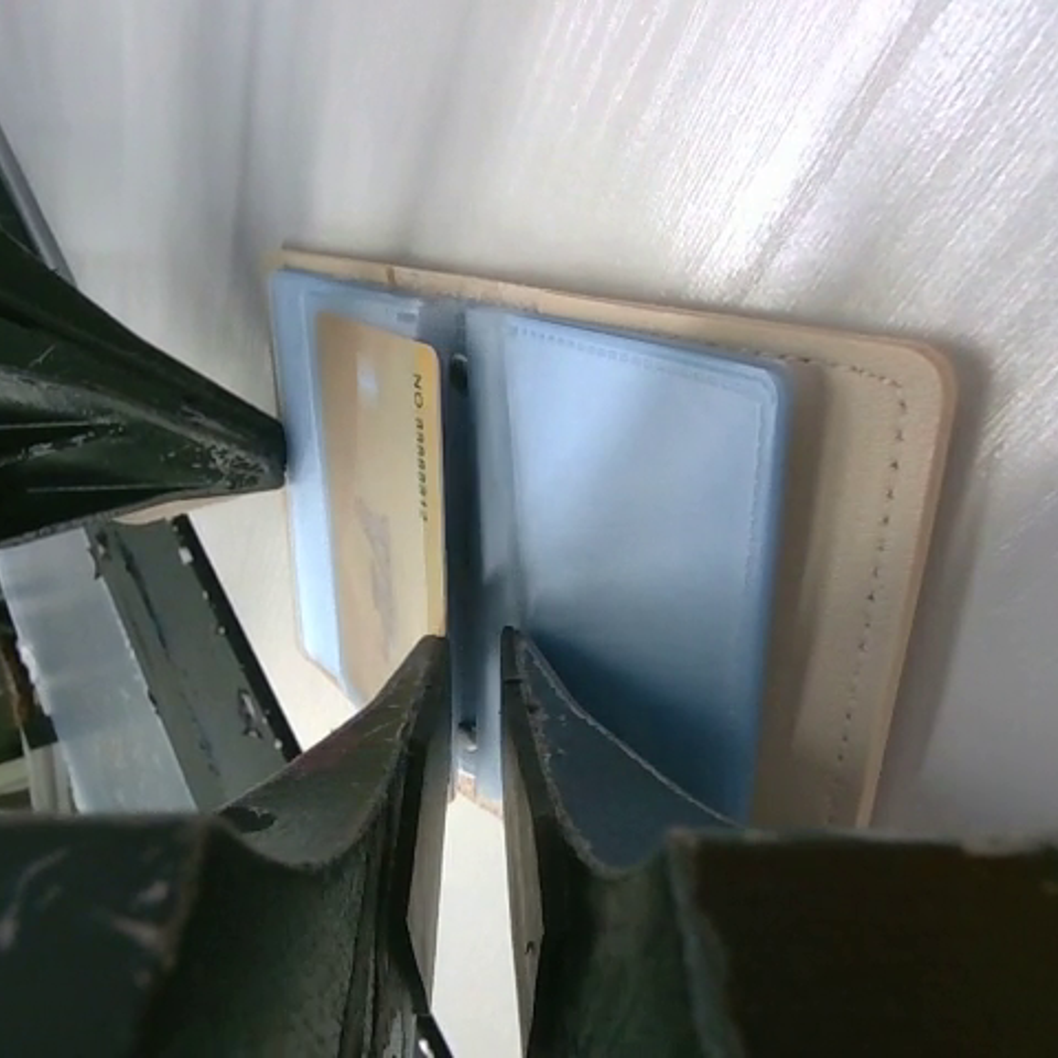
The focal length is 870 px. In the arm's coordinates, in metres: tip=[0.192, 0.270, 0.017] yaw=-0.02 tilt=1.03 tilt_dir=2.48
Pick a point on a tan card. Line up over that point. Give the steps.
Tan card: pixel (378, 391)
Where the gripper would land: (513, 641)
Offset right in the image: about -0.034 m
Offset up in the image: about 0.040 m
Image right, in the arm's axes = (cos(yaw), sin(yaw)) = (cos(-0.02), sin(-0.02)) = (1.000, -0.020)
Image up, in the arm's axes = (-sin(yaw), cos(yaw)) = (0.020, 1.000)
Move = offset right * image right + offset up * image up = -0.034 * (1.000, -0.020) + 0.040 * (0.020, 1.000) = (-0.033, 0.041) m
Target = tip + move = (0.192, 0.270) + (-0.033, 0.041) = (0.159, 0.311) m
Distance to move = sqrt((-0.033)^2 + 0.041^2) = 0.053 m
Lined up already (within 0.02 m)? 0.053 >= 0.02, so no
